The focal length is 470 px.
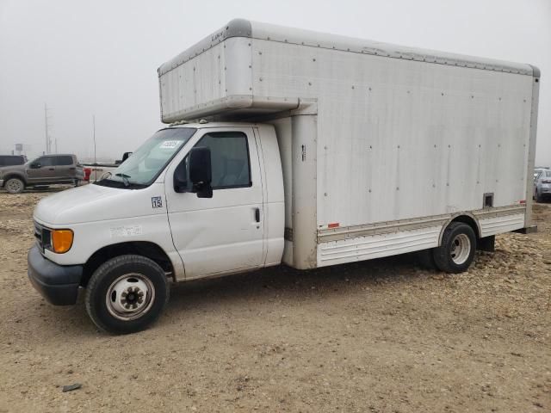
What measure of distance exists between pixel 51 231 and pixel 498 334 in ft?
15.6

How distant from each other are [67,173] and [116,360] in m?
20.2

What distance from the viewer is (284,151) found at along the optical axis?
226 inches

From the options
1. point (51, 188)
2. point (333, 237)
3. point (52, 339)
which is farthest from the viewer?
point (51, 188)

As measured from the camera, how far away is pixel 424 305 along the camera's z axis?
5887 millimetres

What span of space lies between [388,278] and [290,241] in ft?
7.03

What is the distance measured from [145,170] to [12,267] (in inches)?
166

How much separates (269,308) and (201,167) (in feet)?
6.66

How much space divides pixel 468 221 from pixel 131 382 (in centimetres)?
550

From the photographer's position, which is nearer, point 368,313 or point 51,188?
point 368,313

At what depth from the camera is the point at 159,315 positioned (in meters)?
5.07

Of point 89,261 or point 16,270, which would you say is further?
point 16,270

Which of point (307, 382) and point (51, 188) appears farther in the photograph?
point (51, 188)

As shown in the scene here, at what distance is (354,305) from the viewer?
5.92m

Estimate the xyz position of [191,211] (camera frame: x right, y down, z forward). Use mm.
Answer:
(-920, 52, 5105)

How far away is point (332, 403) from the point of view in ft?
11.7

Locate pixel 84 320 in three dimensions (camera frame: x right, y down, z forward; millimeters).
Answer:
(-2182, 1305, 5332)

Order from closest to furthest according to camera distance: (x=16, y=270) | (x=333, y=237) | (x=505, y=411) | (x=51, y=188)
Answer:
(x=505, y=411), (x=333, y=237), (x=16, y=270), (x=51, y=188)

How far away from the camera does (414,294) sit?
6.35 metres

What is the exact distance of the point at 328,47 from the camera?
18.4 feet

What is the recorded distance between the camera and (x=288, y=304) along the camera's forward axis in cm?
593

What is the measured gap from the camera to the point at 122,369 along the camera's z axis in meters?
4.15

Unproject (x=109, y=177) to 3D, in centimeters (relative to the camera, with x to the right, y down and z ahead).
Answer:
(-200, -35, 563)
